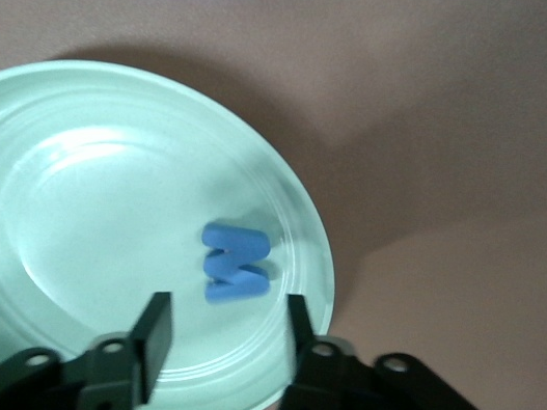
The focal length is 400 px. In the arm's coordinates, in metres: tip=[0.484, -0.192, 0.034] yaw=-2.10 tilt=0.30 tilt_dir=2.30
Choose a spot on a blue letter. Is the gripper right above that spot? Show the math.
Blue letter: pixel (237, 263)
Spot straight below the gripper: (237, 283)
Gap right in the picture ≈ 0.001 m
Gap up in the picture ≈ 0.011 m
Picture right, in the arm's axes = (cos(yaw), sin(yaw)) = (cos(-2.10), sin(-2.10)) = (-0.505, -0.863)
Picture up, in the arm's axes = (-sin(yaw), cos(yaw)) = (0.863, -0.505)
Move = gap right × picture right + gap up × picture up = 0.001 × (-0.505, -0.863) + 0.011 × (0.863, -0.505) = (0.009, -0.006) m
Target = tip + move = (0.484, -0.192) + (0.009, -0.006) = (0.493, -0.198) m
Distance to move = √(0.009² + (-0.006)²) = 0.011 m
Lined up (within 0.02 m)? 0.011 < 0.02, so yes
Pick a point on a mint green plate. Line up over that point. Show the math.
Mint green plate: pixel (75, 235)
Spot straight below the gripper: (237, 283)
Gap right in the picture ≈ -0.081 m
Gap up in the picture ≈ 0.020 m
Picture right, in the arm's axes = (cos(yaw), sin(yaw)) = (cos(-2.10), sin(-2.10)) = (-0.505, -0.863)
Picture up, in the arm's axes = (-sin(yaw), cos(yaw)) = (0.863, -0.505)
Move = gap right × picture right + gap up × picture up = -0.081 × (-0.505, -0.863) + 0.020 × (0.863, -0.505) = (0.058, 0.060) m
Target = tip + move = (0.484, -0.192) + (0.058, 0.060) = (0.542, -0.132) m
Distance to move = √(0.058² + 0.060²) = 0.083 m
Lined up to begin with (within 0.02 m)? 0.083 ≥ 0.02, so no
